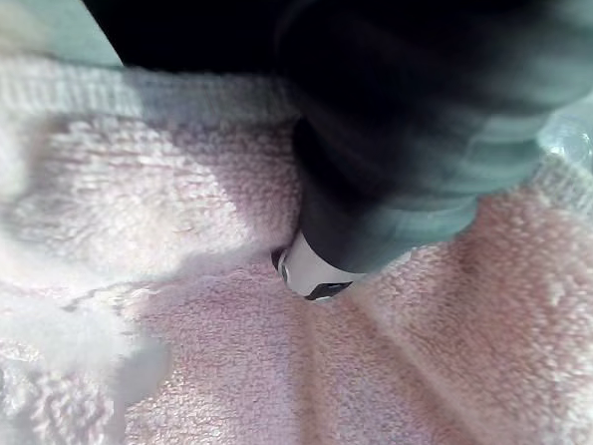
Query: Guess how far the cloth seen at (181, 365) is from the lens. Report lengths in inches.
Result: Close to 4.9 inches.
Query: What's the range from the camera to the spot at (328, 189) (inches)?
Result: About 3.0 inches from the camera.
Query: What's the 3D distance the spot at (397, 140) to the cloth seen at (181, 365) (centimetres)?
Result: Around 12.0 centimetres.
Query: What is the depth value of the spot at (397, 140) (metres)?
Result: Roughly 0.062 metres.
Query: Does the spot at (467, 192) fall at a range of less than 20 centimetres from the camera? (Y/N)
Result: Y
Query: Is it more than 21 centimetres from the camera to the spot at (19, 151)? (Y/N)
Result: N
